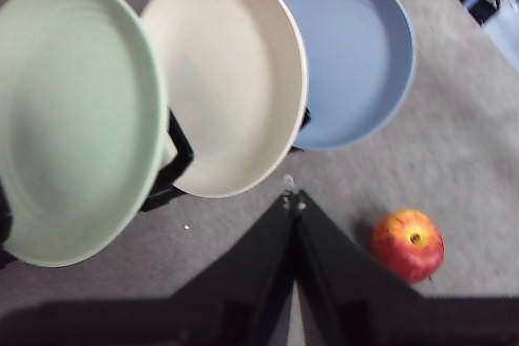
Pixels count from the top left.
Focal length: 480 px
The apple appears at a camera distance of 0.479 m.
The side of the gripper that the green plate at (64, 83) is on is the left.
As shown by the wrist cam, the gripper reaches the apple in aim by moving down.
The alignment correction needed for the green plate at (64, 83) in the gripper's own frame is 0.172 m to the left and 0.036 m down.
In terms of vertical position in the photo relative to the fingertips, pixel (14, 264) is further down.
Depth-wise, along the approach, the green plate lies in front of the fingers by 0.239 m.
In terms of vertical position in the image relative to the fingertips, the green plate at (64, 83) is further up.
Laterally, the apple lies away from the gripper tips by 0.112 m to the right.
